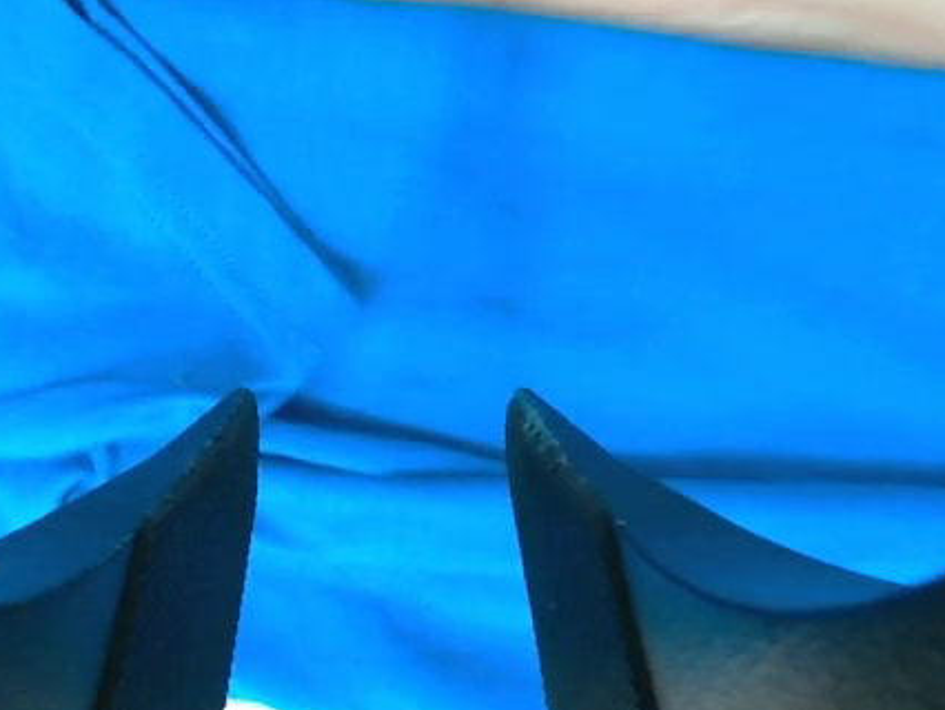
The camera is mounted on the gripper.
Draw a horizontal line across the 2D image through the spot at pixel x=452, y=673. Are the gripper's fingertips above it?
yes

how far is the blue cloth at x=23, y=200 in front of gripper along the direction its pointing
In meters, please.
0.066 meters

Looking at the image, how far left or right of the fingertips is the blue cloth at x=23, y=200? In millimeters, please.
85 millimeters to the left

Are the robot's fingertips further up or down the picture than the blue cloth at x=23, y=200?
down

